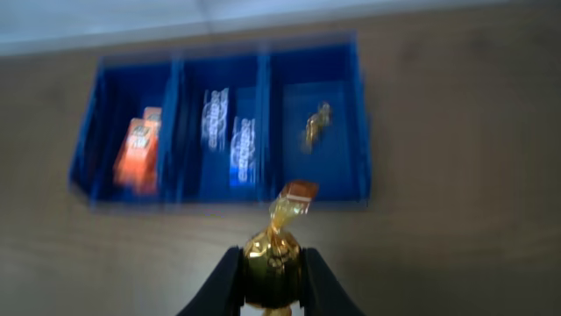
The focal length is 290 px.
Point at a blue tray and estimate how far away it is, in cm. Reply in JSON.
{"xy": [285, 75], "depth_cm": 35.8}
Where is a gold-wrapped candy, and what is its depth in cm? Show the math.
Location: (272, 250)
Endpoints: (248, 242), (299, 251)
Span in pixels = sqrt((299 - 248)**2 + (251 - 242)**2) = 52 px
True span ~ 1.6 cm
Depth = focal length * true span / span in pixels = 290 * 1.6 / 52 = 8.9 cm
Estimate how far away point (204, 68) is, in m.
0.347
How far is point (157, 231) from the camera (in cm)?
33.9
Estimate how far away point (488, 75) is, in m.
0.357
